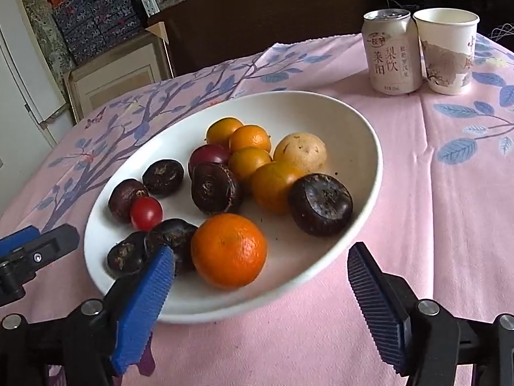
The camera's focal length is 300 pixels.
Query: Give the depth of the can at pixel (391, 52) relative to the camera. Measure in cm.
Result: 27.7 cm from the camera.
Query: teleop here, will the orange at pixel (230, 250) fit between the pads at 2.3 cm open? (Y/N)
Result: N
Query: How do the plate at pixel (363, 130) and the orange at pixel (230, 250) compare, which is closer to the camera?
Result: The orange is closer to the camera.
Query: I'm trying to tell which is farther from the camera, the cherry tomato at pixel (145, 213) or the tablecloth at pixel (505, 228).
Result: Farther: the cherry tomato
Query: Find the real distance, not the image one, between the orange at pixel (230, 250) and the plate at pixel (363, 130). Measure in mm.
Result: The distance is about 140 mm.
